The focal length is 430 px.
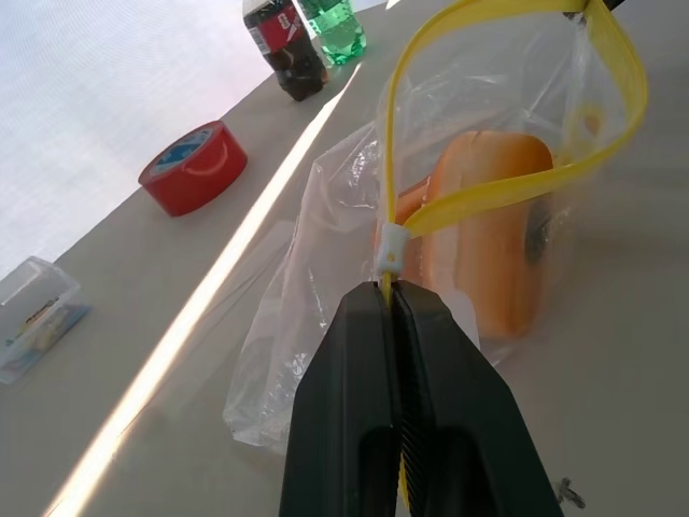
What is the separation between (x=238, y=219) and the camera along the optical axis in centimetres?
40.6

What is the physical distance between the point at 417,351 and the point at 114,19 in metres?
0.875

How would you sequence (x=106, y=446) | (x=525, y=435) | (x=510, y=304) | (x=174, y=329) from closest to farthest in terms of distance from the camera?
(x=525, y=435), (x=510, y=304), (x=106, y=446), (x=174, y=329)

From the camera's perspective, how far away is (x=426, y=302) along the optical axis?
82mm

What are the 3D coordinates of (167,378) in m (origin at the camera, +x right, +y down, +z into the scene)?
(-0.115, 0.076, 0.277)

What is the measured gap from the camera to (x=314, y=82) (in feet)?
1.875

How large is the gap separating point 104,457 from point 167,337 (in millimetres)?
89

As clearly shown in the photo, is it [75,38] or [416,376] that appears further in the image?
[75,38]

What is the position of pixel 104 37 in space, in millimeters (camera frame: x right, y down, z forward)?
(-408, -381, 718)

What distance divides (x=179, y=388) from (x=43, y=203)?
65.5 cm

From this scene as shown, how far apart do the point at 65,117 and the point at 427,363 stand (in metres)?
0.853

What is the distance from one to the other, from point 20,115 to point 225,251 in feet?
1.842

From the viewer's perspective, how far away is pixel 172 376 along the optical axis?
0.275m

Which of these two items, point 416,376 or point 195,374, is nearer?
point 416,376

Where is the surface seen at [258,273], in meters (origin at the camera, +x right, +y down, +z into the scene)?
(-0.063, 0.008, 0.313)

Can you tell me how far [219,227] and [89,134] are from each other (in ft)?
1.688

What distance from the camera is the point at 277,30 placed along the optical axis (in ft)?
1.687

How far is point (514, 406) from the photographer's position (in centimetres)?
6.3

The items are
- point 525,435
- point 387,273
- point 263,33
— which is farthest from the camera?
point 263,33

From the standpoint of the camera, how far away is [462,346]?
0.070 m

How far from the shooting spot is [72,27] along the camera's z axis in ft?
2.247

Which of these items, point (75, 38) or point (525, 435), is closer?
point (525, 435)

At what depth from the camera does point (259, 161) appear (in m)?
0.493
